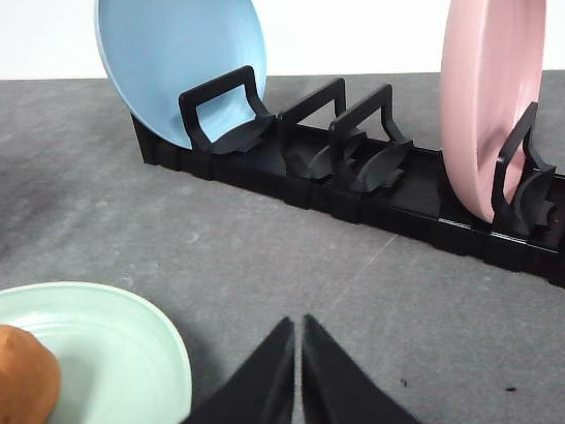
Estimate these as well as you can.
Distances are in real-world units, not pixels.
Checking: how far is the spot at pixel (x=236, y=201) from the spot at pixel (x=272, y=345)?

~31.5 cm

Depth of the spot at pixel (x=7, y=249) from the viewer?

~37.7 cm

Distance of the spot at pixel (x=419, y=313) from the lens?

~28.4 cm

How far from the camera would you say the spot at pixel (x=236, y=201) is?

~41.5 cm

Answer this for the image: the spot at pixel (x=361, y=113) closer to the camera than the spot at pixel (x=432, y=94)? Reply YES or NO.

YES

